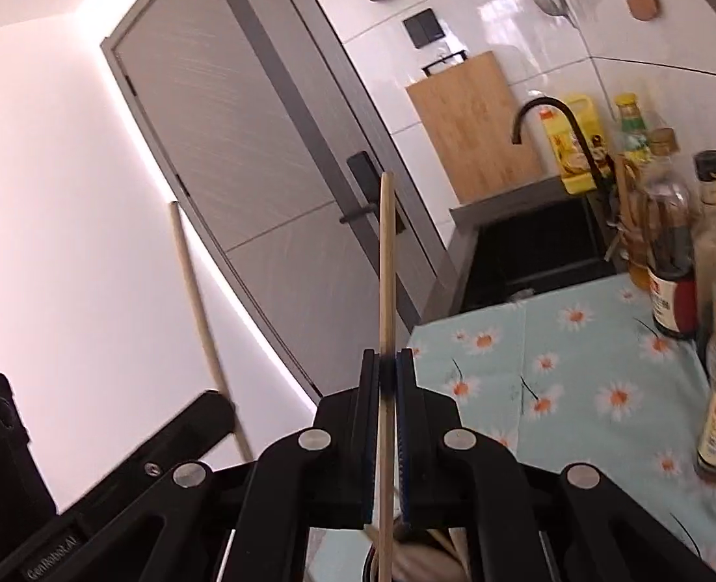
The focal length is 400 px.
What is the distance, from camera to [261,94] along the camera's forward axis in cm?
115.6

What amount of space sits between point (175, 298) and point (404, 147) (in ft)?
3.469

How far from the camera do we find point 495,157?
97.8 cm

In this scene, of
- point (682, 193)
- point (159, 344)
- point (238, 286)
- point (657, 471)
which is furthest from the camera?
point (238, 286)

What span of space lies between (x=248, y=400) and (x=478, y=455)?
1.752m

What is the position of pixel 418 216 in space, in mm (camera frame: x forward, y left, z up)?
(1204, -185, 227)

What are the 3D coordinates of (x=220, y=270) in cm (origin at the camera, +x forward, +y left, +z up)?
(164.6, 58.9, 8.1)

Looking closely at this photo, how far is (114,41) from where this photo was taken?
46.78 inches

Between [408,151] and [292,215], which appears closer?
[408,151]

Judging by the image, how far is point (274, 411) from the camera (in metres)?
1.781

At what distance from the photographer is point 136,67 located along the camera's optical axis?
123.8 cm

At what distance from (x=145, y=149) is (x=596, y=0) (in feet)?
5.410

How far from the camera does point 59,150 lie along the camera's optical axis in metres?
1.117

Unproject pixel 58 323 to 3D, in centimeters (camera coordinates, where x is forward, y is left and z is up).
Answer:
(107.4, 102.1, -12.8)

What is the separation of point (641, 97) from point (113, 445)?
5.726 ft

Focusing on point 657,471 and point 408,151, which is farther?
point 408,151

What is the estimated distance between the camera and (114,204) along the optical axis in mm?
1317

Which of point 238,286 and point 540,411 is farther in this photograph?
point 238,286

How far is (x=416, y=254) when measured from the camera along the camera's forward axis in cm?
128.4

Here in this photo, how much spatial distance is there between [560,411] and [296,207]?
112.3 centimetres

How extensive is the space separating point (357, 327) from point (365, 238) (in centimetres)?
39.8

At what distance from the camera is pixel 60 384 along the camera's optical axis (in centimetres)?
104.1

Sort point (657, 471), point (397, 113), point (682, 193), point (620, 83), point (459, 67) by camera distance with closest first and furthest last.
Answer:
point (657, 471) < point (682, 193) < point (620, 83) < point (459, 67) < point (397, 113)
